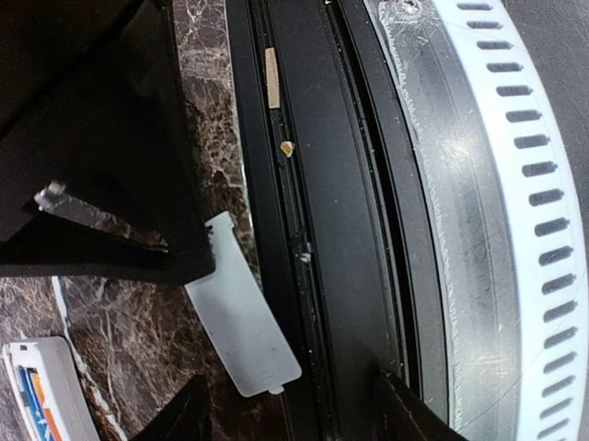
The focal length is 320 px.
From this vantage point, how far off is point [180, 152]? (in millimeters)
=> 46 mm.
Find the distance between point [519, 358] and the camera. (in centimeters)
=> 8.6 cm.
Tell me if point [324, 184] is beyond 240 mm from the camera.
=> No.
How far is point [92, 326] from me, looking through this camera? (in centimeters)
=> 11.3 cm.
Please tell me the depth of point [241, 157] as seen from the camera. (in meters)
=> 0.109 m.
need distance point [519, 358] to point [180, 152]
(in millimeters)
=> 124 mm.
